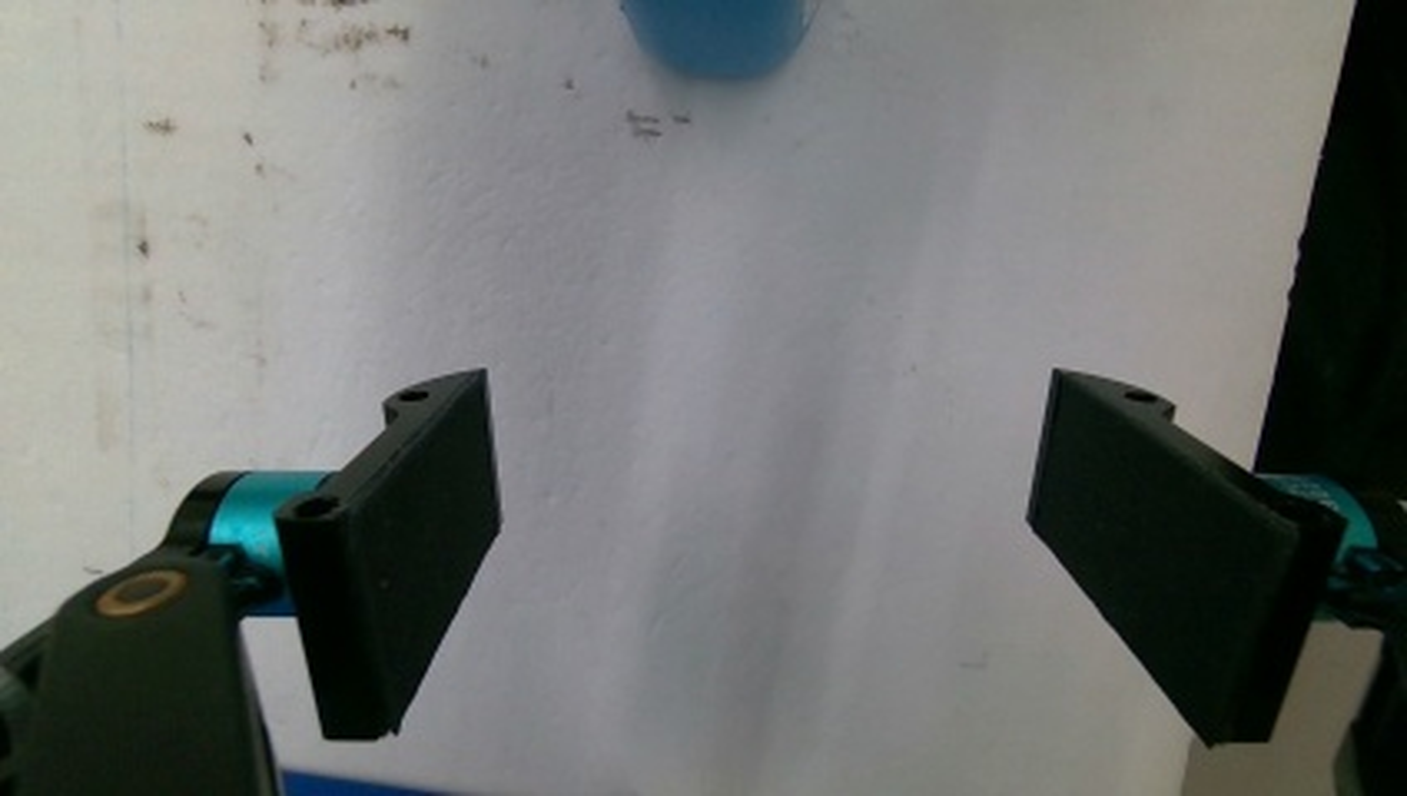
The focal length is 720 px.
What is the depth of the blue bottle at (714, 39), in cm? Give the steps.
Real span ≈ 3.7 cm
Edge pixels: (638, 39), (798, 39)
Span in the image = 798 - 638 = 160 px
Depth = focal length × real span / span in the image = 720 × 3.7 / 160 = 16.6 cm
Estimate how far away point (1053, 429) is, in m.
0.10
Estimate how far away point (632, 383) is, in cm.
18.6
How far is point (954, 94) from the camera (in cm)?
17.2
